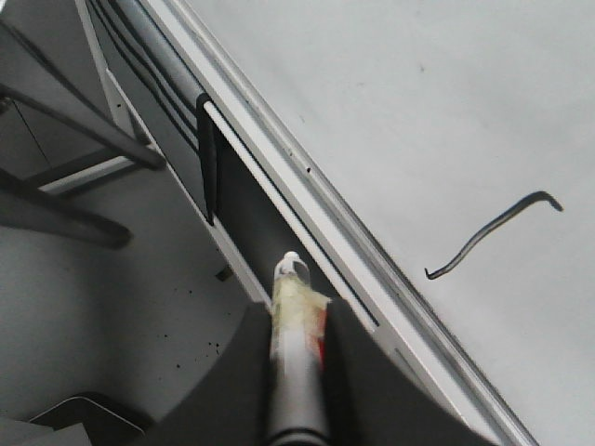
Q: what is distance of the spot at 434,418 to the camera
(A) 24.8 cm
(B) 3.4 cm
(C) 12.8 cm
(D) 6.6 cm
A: (D)
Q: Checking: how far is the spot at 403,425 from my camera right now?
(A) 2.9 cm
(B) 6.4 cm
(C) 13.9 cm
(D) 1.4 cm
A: (B)
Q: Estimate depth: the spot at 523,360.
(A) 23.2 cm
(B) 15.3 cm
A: (A)
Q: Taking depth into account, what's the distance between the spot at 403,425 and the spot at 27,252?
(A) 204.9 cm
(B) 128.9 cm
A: (B)
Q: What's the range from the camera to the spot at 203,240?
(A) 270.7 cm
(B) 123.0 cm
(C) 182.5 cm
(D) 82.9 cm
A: (B)
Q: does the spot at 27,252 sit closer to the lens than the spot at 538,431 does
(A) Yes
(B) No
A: (B)
